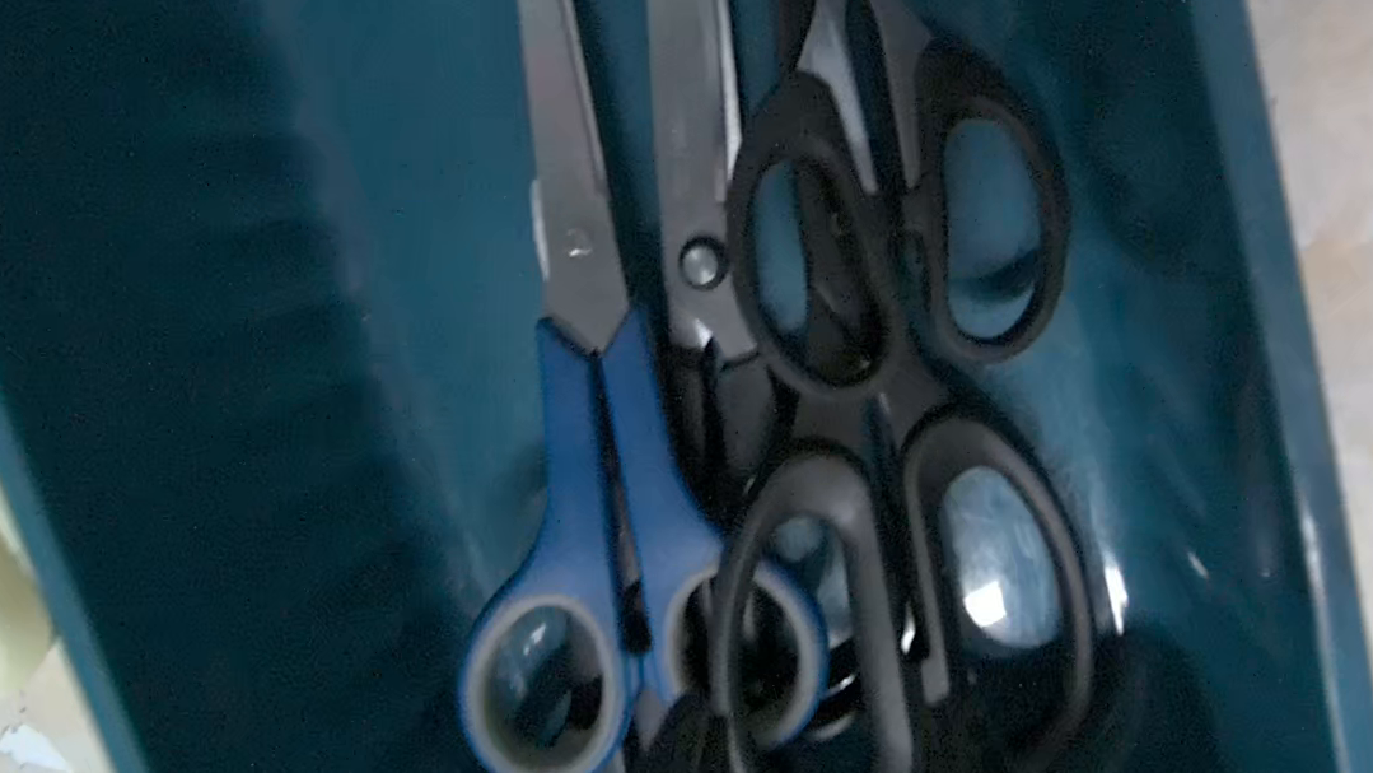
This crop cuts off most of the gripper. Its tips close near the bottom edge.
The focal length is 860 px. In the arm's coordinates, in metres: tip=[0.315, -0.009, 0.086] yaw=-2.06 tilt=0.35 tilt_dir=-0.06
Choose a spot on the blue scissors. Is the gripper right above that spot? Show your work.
Blue scissors: at (584, 639)
Spot straight below the gripper: (772, 751)
Error right in the image ≈ -0.043 m
Error up in the image ≈ -0.025 m, ignoring height (the point only appears above the landing spot because of the viewpoint)
Image right, in the arm's axes = (cos(yaw), sin(yaw)) = (cos(-2.06), sin(-2.06)) = (-0.470, -0.883)
Image up, in the arm's axes = (-sin(yaw), cos(yaw)) = (0.883, -0.470)
Move = error right * image right + error up * image up = -0.043 * (-0.470, -0.883) + (-0.025) * (0.883, -0.470) = (-0.002, 0.050) m
Target = tip + move = (0.315, -0.009) + (-0.002, 0.050) = (0.313, 0.041) m
Length of the move = sqrt((-0.002)^2 + 0.050^2) = 0.050 m
Lined up (within 0.02 m)? 0.050 >= 0.02, so no
